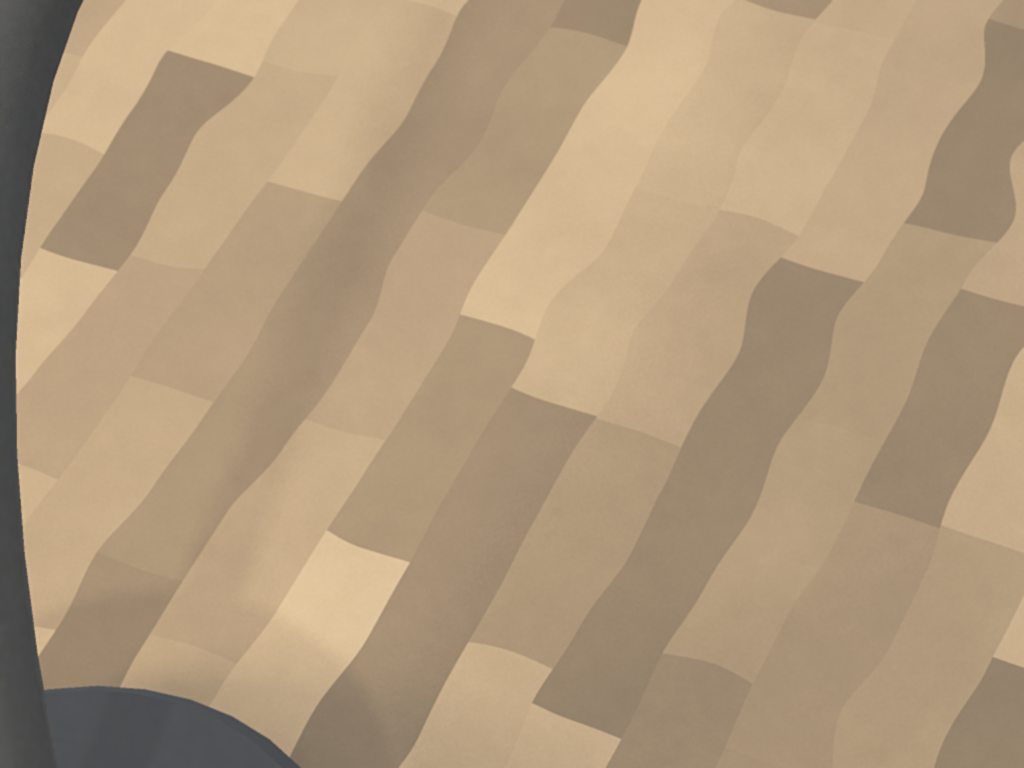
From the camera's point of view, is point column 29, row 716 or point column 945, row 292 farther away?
point column 945, row 292
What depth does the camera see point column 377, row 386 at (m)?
about 0.907 m
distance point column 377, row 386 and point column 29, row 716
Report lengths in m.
about 0.209 m
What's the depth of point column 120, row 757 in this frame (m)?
about 0.812 m
